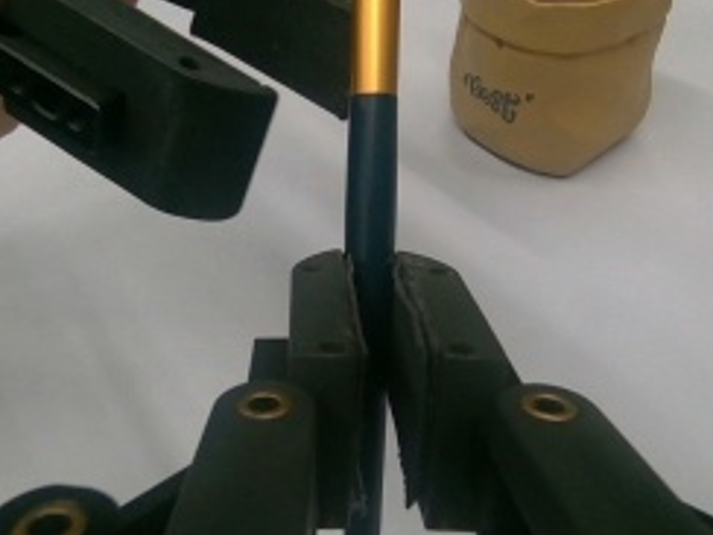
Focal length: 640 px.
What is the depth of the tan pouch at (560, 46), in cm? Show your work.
True span ≈ 7.5 cm
Edges: (459, 26), (651, 65)
Apparent span = √((651 − 459)² + (65 − 26)²) = 196 px
Depth = focal length × true span / apparent span = 640 × 7.5 / 196 = 24.5 cm
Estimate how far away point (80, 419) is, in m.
0.233
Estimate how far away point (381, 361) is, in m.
0.092
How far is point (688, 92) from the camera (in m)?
0.293
